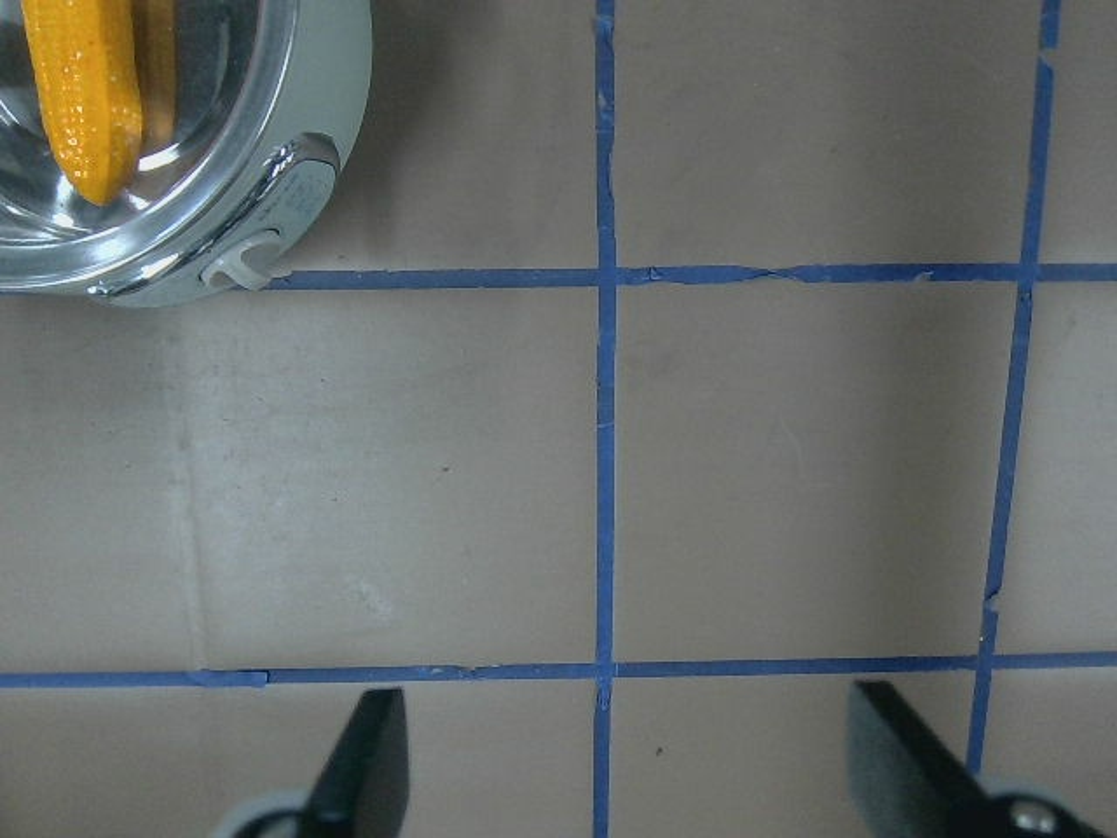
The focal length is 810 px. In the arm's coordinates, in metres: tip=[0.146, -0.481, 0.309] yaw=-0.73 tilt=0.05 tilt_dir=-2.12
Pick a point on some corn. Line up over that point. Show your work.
Corn: at (79, 39)
Where the gripper would land: (580, 445)
Offset right in the image: about -0.212 m
Offset up in the image: about 0.197 m
Image right, in the arm's axes = (cos(yaw), sin(yaw)) = (cos(-0.73), sin(-0.73)) = (0.745, -0.667)
Image up, in the arm's axes = (-sin(yaw), cos(yaw)) = (0.667, 0.745)
Move = offset right * image right + offset up * image up = -0.212 * (0.745, -0.667) + 0.197 * (0.667, 0.745) = (-0.027, 0.288) m
Target = tip + move = (0.146, -0.481) + (-0.027, 0.288) = (0.119, -0.193) m
Length of the move = sqrt((-0.027)^2 + 0.288^2) = 0.289 m
Lined up already (within 0.02 m)? 0.289 >= 0.02, so no
